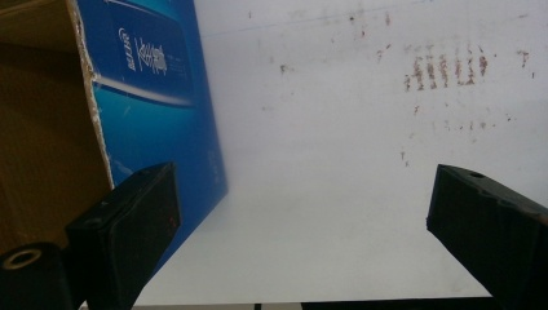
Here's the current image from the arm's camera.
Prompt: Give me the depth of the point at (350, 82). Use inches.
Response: around 10.5 in

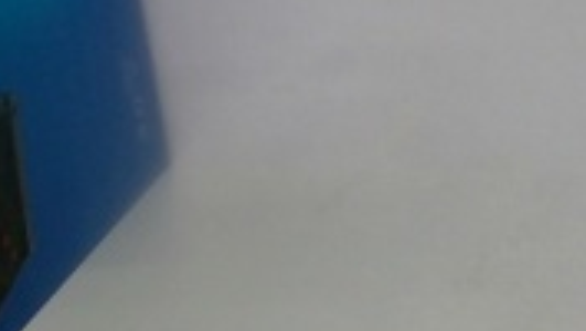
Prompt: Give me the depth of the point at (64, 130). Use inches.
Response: around 8.0 in

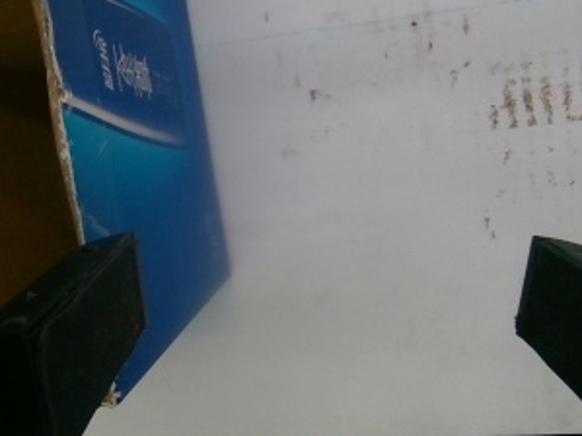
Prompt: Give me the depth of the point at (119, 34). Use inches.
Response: around 6.9 in

